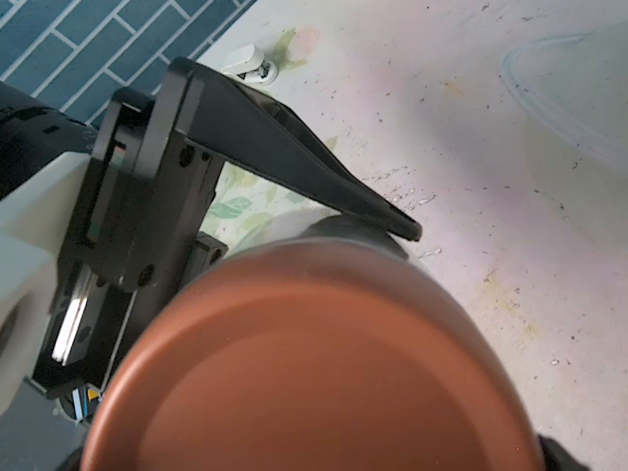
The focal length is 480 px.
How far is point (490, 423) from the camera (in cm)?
7.4
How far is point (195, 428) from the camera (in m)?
0.08
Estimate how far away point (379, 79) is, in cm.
50.7
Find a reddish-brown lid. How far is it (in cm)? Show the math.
Position in the image: (311, 453)
Endpoints: (95, 420), (528, 420)
Size in the image = 528 - 95 = 433 px
Physical size: about 6.9 cm
Depth = focal length * physical size / size in the image = 480 * 6.9 / 433 = 7.6 cm
